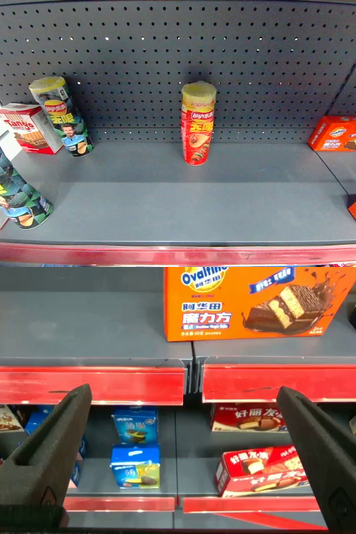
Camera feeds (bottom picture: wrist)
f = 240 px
Question: Where along the depth axis is the spot at pixel [212, 458], counting from the camera?
a: 0.36m
b: 1.03m
c: 0.61m
d: 1.75m
Answer: c

Question: Where along the depth axis is the orange chocolate-wafer box at [258, 300], counting from the camera?
a: 0.14m
b: 0.24m
c: 0.38m
Answer: b

Question: Where along the depth axis is the spot at pixel [206, 514], counting from the camera?
a: 1.02m
b: 0.60m
Answer: b

Question: Where along the depth axis is the red strip at [58, 384], counting from the camera?
a: 0.50m
b: 0.24m
Answer: b

Question: Where along the depth axis is the spot at pixel [211, 294], counting from the camera?
a: 0.23m
b: 0.66m
c: 0.39m
d: 1.14m
Answer: a

Question: Where along the depth axis is the spot at pixel [57, 391], counting from the camera?
a: 0.12m
b: 0.17m
c: 0.25m
Answer: c

